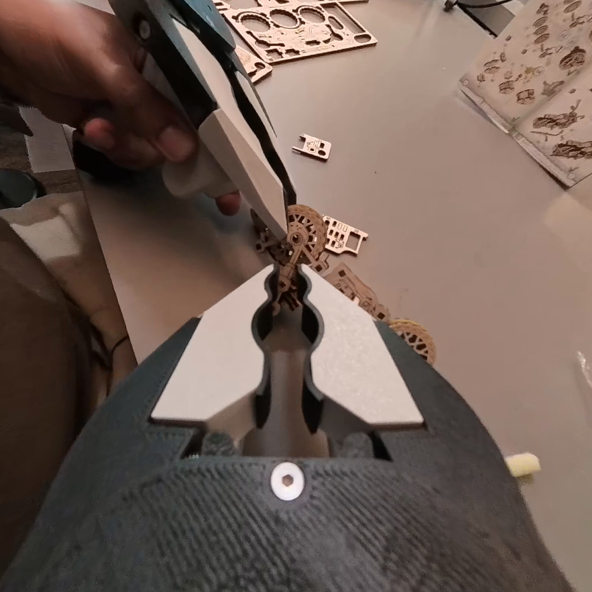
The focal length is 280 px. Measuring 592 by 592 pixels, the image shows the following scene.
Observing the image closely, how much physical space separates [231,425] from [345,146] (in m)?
0.265

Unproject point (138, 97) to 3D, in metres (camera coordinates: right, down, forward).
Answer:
(-0.074, -0.094, 0.126)

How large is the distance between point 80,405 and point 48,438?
0.089ft

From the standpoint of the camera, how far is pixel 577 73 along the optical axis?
27.6 cm

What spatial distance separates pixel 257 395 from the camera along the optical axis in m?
0.070

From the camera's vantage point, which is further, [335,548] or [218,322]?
[218,322]

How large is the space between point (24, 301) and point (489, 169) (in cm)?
39.8

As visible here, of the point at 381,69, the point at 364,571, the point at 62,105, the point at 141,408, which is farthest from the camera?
the point at 381,69

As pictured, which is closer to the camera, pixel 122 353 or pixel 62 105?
pixel 62 105

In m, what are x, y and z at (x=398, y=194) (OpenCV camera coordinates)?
(0.090, -0.090, 0.246)

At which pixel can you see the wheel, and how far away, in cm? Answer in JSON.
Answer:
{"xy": [307, 230], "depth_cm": 15.3}

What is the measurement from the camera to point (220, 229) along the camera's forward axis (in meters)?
0.196

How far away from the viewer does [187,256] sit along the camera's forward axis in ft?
0.602

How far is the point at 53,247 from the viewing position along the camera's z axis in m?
0.246

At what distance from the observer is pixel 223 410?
0.216ft

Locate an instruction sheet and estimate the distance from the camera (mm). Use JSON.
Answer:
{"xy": [547, 68], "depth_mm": 285}

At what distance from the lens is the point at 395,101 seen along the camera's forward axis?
302 millimetres

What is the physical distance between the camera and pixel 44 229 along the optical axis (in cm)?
25.8

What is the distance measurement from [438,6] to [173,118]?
0.546 meters
